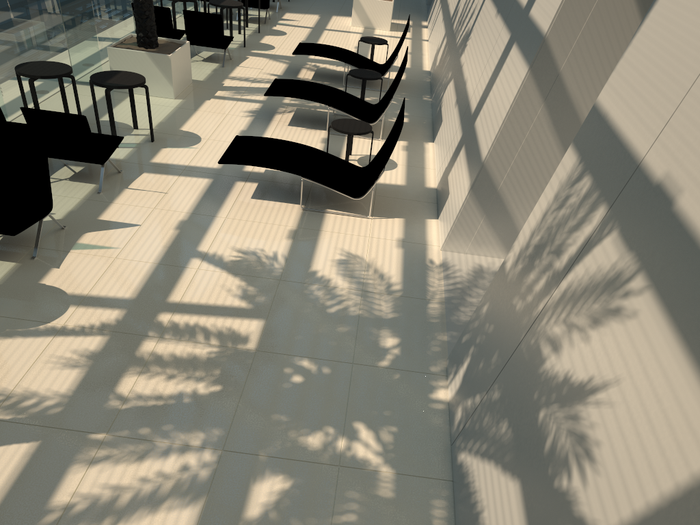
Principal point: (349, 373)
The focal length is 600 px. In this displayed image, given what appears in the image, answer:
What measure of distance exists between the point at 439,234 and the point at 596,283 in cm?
409

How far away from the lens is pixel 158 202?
6.89 m

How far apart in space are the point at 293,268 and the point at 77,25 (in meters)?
6.47

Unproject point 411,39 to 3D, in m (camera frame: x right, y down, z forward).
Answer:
(1.51, -8.21, 14.67)

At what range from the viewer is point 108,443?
411cm

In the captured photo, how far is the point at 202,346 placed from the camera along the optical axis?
16.4 ft

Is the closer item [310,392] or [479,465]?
[479,465]

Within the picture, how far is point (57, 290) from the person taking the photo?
538 cm

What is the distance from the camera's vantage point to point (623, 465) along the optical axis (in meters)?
2.39

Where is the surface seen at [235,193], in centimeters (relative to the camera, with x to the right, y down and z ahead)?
(-139, -219, 726)

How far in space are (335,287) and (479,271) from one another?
1639 millimetres

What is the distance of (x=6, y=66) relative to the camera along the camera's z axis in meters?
8.00

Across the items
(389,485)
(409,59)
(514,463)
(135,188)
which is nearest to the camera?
(514,463)

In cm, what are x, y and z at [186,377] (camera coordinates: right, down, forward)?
(-128, 3, 469)

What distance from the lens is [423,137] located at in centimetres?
942

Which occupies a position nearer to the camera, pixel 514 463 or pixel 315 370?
pixel 514 463

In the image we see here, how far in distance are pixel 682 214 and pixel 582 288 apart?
717mm

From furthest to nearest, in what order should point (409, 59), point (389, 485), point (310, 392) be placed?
point (409, 59), point (310, 392), point (389, 485)

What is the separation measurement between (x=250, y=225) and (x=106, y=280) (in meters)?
1.77

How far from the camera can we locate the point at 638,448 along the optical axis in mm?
2336

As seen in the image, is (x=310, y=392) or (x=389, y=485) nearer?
(x=389, y=485)

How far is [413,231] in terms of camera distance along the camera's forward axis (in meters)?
6.96

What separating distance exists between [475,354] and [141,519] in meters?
2.60
